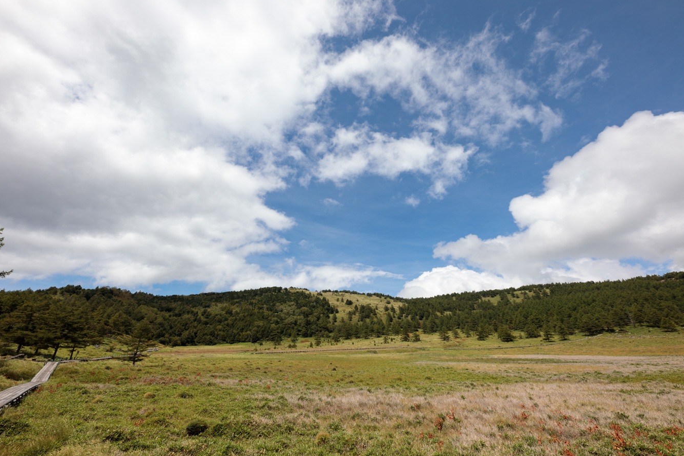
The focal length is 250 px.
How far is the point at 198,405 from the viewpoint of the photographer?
19986 millimetres

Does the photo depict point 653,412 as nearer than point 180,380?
Yes

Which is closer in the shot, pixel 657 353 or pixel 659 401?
pixel 659 401

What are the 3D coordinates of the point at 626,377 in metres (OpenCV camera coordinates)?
(36.26, 19.25, 31.90)

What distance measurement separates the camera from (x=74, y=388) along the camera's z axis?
23.1 m

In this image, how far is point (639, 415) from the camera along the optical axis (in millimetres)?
16154

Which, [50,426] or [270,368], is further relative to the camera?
[270,368]

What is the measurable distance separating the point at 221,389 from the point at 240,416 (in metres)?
11.3

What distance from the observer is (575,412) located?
57.4 ft

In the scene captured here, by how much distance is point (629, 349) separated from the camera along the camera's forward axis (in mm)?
73482

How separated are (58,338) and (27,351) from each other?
1510 centimetres

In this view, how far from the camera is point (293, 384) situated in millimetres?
32819

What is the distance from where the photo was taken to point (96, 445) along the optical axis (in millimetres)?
11646

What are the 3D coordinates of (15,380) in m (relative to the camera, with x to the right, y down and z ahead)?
(-33.69, 15.89, 25.46)

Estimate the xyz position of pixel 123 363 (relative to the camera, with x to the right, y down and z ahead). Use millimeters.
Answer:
(-43110, 26987, 48897)

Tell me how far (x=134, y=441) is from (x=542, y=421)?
2375cm

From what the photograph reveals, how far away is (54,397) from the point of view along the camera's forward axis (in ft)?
64.2

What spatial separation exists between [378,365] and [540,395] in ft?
126

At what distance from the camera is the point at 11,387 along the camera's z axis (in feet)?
70.1

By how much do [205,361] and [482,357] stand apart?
7164cm

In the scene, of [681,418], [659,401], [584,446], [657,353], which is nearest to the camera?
[584,446]

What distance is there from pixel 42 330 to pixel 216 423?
63.2 metres

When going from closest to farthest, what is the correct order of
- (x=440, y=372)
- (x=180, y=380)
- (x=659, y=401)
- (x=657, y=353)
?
(x=659, y=401), (x=180, y=380), (x=440, y=372), (x=657, y=353)
